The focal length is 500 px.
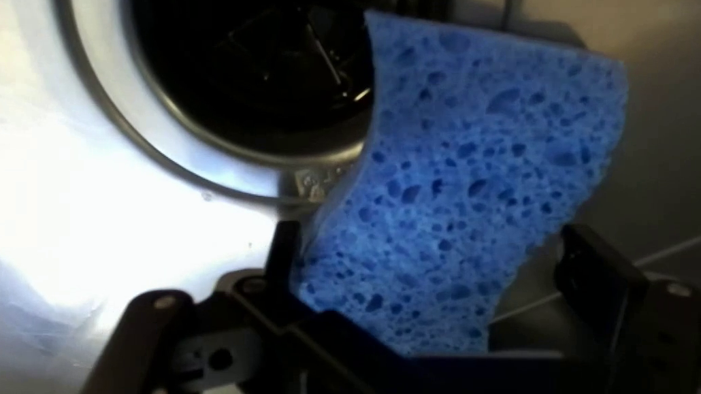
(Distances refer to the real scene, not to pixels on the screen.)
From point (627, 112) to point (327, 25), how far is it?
0.099 meters

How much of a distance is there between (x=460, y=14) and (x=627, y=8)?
0.046 metres

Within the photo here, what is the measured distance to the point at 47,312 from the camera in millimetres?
178

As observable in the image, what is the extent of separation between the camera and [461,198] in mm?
144

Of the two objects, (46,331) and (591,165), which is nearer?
(591,165)

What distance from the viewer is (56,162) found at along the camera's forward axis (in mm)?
145

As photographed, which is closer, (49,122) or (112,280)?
(49,122)

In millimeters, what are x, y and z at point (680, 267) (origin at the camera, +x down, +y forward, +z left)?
(26, 190, -122)

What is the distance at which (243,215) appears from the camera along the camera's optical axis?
0.166 metres

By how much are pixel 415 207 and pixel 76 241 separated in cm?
11.1

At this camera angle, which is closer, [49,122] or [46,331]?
[49,122]

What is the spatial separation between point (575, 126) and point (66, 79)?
0.452 feet

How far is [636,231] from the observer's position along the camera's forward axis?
0.608 ft

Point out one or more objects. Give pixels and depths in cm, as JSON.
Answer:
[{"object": "blue sponge", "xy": [467, 147], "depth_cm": 13.7}, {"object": "round drain", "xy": [263, 58], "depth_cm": 16.8}]

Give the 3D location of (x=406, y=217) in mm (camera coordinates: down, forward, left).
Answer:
(6, 147, -16)

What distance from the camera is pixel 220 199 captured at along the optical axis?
0.162 m

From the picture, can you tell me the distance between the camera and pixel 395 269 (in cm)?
15.5

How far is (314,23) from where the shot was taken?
0.166 meters
